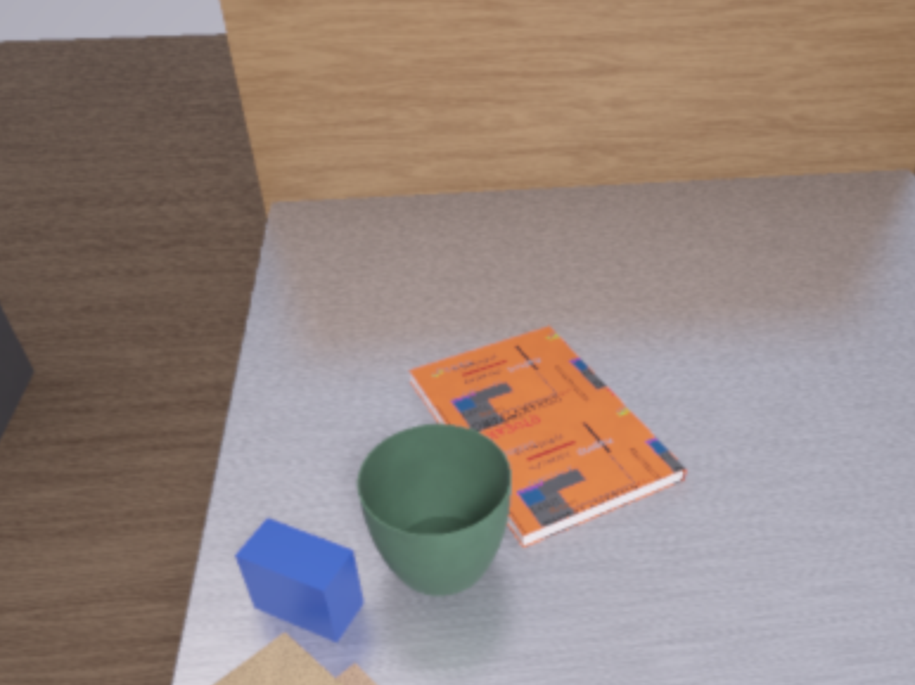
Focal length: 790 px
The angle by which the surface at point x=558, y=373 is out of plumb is 90°.
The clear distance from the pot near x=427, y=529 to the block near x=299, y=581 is 1.8 cm.
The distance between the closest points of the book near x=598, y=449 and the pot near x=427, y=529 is 1.6 cm.
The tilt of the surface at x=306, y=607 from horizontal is 90°.
